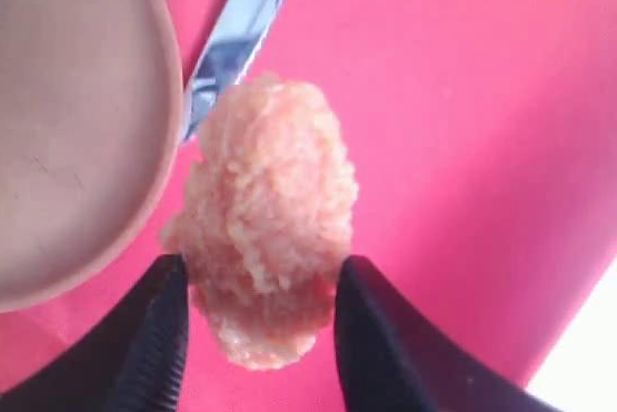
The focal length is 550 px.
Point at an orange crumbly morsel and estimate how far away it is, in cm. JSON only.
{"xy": [267, 199], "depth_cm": 10.3}
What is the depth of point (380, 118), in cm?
19.2
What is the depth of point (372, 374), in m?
0.09
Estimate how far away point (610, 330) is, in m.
0.21
